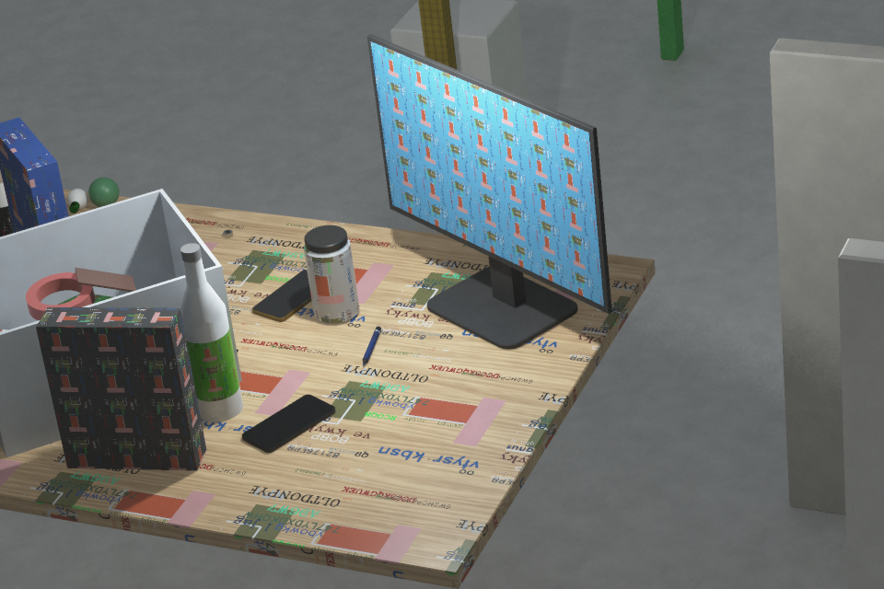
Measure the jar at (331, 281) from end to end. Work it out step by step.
Physical size ≈ 16.8 cm
Edges: (323, 225), (338, 323)
Size in the image = √((338 − 323)² + (323 − 225)²) = 99 px
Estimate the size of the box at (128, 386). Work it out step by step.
Physical size ≈ 22.4 cm
Edges: (52, 401), (192, 375)
Size in the image = √((192 − 52)² + (401 − 375)²) = 142 px
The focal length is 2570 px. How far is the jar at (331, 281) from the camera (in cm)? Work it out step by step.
Depth = focal length × physical size ÷ size in the image = 2570 × 16.8 ÷ 99 = 436.1 cm
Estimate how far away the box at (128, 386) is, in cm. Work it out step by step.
Depth = focal length × physical size ÷ size in the image = 2570 × 22.4 ÷ 142 = 405.4 cm
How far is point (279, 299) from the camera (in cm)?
438.7
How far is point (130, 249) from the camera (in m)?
4.342
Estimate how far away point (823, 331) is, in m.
4.718
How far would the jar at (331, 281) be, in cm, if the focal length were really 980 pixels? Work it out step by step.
Depth = focal length × physical size ÷ size in the image = 980 × 16.8 ÷ 99 = 166.3 cm
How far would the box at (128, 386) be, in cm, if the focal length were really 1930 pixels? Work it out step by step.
Depth = focal length × physical size ÷ size in the image = 1930 × 22.4 ÷ 142 = 304.5 cm
